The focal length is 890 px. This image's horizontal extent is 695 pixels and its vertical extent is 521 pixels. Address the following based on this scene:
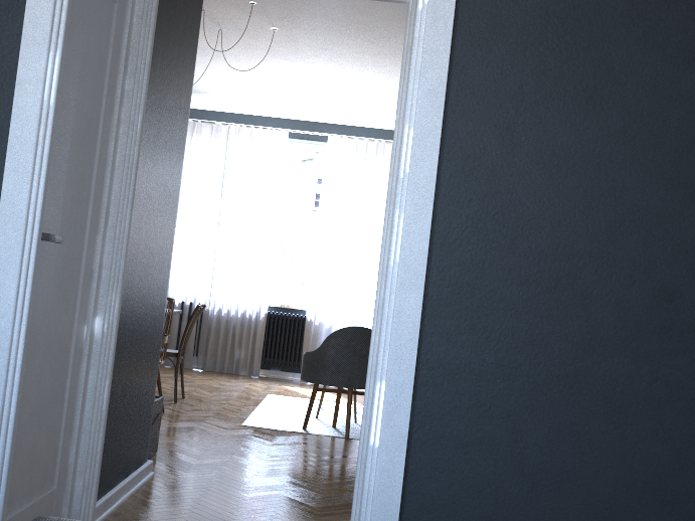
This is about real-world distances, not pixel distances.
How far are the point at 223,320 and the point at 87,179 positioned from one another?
6841mm

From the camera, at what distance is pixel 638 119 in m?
2.44

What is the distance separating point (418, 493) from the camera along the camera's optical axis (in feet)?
7.89

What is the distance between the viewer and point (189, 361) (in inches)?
389

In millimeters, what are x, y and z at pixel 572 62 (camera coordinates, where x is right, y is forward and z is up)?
(615, 2447, 540)

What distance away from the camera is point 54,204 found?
2826 mm

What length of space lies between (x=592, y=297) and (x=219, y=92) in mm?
7497

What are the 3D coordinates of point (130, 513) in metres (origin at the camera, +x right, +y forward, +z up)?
(-0.92, 3.79, -1.08)

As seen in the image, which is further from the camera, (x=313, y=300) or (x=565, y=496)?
(x=313, y=300)

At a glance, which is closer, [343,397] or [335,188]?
[343,397]

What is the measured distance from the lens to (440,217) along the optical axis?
7.98 feet

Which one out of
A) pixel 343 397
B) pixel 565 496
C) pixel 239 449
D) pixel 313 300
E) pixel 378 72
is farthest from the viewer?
pixel 313 300

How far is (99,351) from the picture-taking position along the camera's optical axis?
3337 millimetres

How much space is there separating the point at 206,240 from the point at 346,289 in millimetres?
1665

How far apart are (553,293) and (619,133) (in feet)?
1.54

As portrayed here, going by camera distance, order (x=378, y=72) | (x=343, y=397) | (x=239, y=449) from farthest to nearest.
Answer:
(x=343, y=397), (x=378, y=72), (x=239, y=449)

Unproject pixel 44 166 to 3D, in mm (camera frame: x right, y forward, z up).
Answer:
(-837, 2448, 260)

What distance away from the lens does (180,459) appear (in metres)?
5.02

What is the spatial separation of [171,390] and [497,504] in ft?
19.2

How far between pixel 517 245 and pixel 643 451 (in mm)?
641

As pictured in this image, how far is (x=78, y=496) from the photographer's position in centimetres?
332

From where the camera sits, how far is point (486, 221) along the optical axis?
243 cm

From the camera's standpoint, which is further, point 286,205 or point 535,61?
point 286,205
